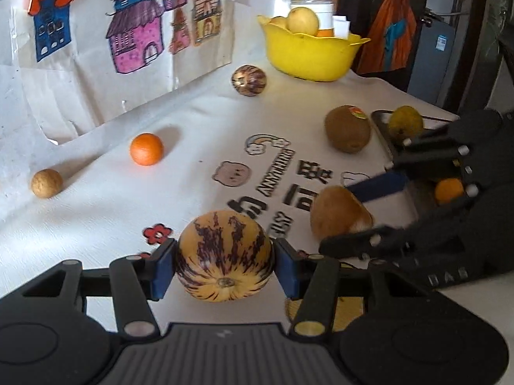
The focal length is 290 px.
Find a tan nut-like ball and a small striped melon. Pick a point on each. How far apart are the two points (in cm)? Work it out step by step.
Tan nut-like ball: pixel (46, 183), depth: about 21.1 cm
Small striped melon: pixel (248, 80), depth: about 40.9 cm
Difference in the image plane: about 23.5 cm
Depth difference = 40.9 - 21.1 = 19.8 cm
Total distance = sqrt(difference in the image plane^2 + depth difference^2) = sqrt(23.5^2 + 19.8^2) = 30.7 cm
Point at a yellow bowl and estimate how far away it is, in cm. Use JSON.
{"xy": [312, 54], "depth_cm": 44.8}
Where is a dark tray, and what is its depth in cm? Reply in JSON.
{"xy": [384, 134], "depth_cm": 34.8}
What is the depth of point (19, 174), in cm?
20.2
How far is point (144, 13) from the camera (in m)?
0.260
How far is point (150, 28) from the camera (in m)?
0.275
